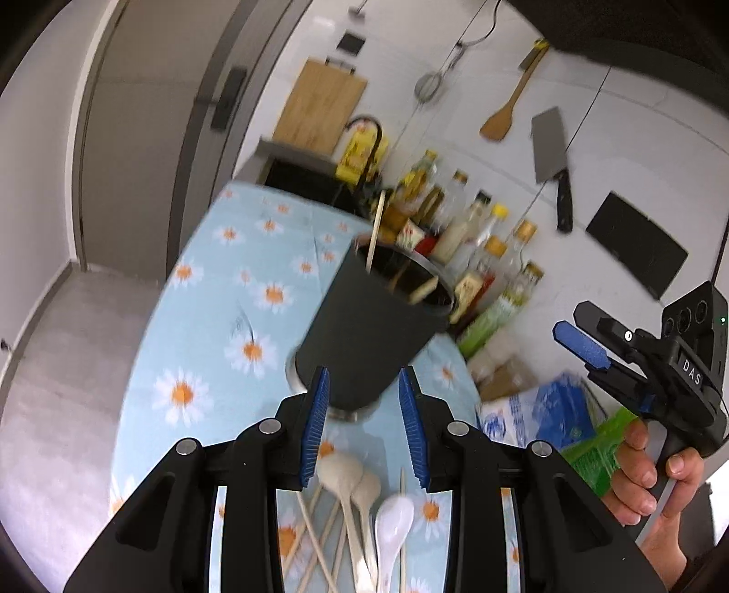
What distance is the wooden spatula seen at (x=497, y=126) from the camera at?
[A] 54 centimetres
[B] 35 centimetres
A
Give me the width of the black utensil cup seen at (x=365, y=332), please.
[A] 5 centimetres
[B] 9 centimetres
B
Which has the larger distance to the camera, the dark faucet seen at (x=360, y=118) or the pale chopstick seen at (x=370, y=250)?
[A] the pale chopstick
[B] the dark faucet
B
